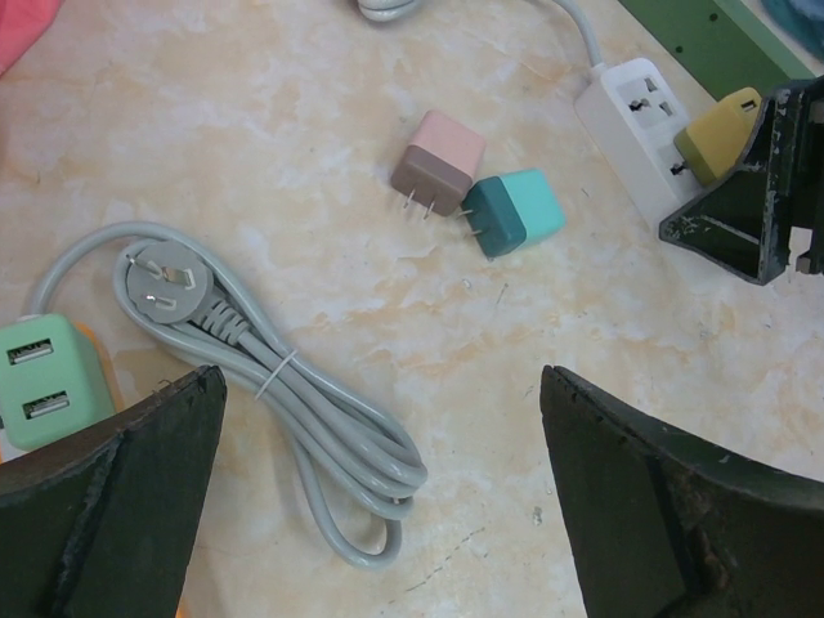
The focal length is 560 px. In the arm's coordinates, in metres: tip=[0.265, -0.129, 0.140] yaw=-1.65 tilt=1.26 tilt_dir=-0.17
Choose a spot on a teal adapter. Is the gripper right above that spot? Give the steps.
Teal adapter: at (515, 213)
Where the gripper would land: (319, 435)
Gap right in the image ~ 0.104 m
Gap up in the image ~ 0.126 m
Image right, in the arm's axes = (cos(yaw), sin(yaw)) = (cos(-1.65), sin(-1.65)) = (-0.079, -0.997)
Image up, in the arm's axes = (-sin(yaw), cos(yaw)) = (0.997, -0.079)
Move = gap right * image right + gap up * image up = 0.104 * (-0.079, -0.997) + 0.126 * (0.997, -0.079) = (0.117, -0.114) m
New position = tip + move = (0.265, -0.129) + (0.117, -0.114) = (0.382, -0.243) m
Length of the move = sqrt(0.117**2 + (-0.114)**2) = 0.163 m
Lined up (within 0.02 m)? 0.163 >= 0.02, so no
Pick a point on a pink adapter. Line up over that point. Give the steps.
Pink adapter: at (443, 161)
Where the gripper would land: (319, 435)
Gap right in the image ~ 0.062 m
Gap up in the image ~ 0.150 m
Image right, in the arm's axes = (cos(yaw), sin(yaw)) = (cos(-1.65), sin(-1.65)) = (-0.079, -0.997)
Image up, in the arm's axes = (-sin(yaw), cos(yaw)) = (0.997, -0.079)
Move = gap right * image right + gap up * image up = 0.062 * (-0.079, -0.997) + 0.150 * (0.997, -0.079) = (0.145, -0.074) m
New position = tip + move = (0.265, -0.129) + (0.145, -0.074) = (0.410, -0.203) m
Length of the move = sqrt(0.145**2 + (-0.074)**2) = 0.163 m
Lined up before the move (within 0.02 m)? 0.163 >= 0.02, so no
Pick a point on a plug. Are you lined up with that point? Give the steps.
Plug: at (724, 130)
Where the gripper would land: (319, 435)
Gap right in the image ~ 0.226 m
Gap up in the image ~ 0.180 m
Image right, in the arm's axes = (cos(yaw), sin(yaw)) = (cos(-1.65), sin(-1.65)) = (-0.079, -0.997)
Image up, in the arm's axes = (-sin(yaw), cos(yaw)) = (0.997, -0.079)
Move = gap right * image right + gap up * image up = 0.226 * (-0.079, -0.997) + 0.180 * (0.997, -0.079) = (0.162, -0.240) m
New position = tip + move = (0.265, -0.129) + (0.162, -0.240) = (0.427, -0.369) m
Length of the move = sqrt(0.162**2 + (-0.240)**2) = 0.290 m
Lined up (within 0.02 m)? 0.290 >= 0.02, so no
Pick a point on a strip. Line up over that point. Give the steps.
Strip: at (637, 117)
Where the gripper would land: (319, 435)
Gap right in the image ~ 0.197 m
Gap up in the image ~ 0.209 m
Image right, in the arm's axes = (cos(yaw), sin(yaw)) = (cos(-1.65), sin(-1.65)) = (-0.079, -0.997)
Image up, in the arm's axes = (-sin(yaw), cos(yaw)) = (0.997, -0.079)
Move = gap right * image right + gap up * image up = 0.197 * (-0.079, -0.997) + 0.209 * (0.997, -0.079) = (0.193, -0.213) m
New position = tip + move = (0.265, -0.129) + (0.193, -0.213) = (0.458, -0.342) m
Length of the move = sqrt(0.193**2 + (-0.213)**2) = 0.287 m
Lined up before the move (within 0.02 m)? 0.287 >= 0.02, so no
